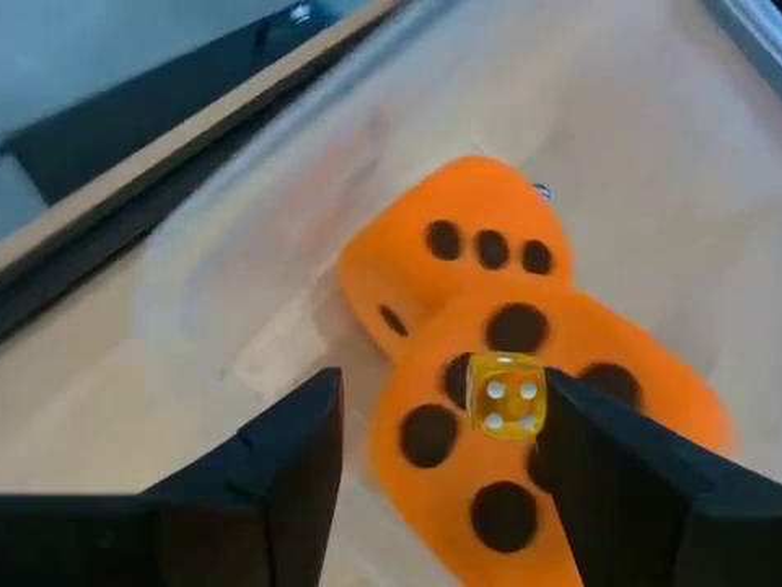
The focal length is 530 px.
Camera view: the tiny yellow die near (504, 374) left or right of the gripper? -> right
